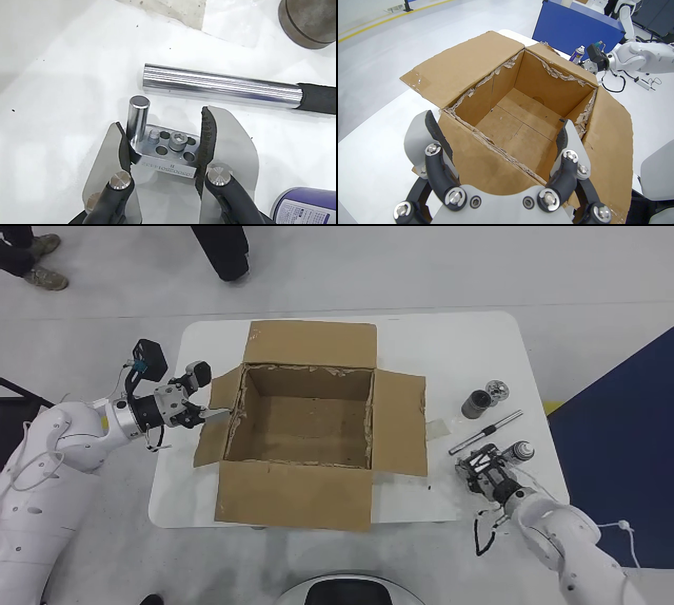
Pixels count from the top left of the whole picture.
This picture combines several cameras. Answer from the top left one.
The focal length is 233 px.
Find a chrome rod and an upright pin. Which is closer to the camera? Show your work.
Chrome rod: pixel (242, 92), depth ≈ 14.6 cm
Upright pin: pixel (137, 121), depth ≈ 10.6 cm
Compare the depths: 10.6 < 14.6
Answer: upright pin
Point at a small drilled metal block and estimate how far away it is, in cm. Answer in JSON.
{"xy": [167, 161], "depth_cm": 10.6}
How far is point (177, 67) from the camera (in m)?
0.15
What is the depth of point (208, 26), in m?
0.16
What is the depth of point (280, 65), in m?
0.17
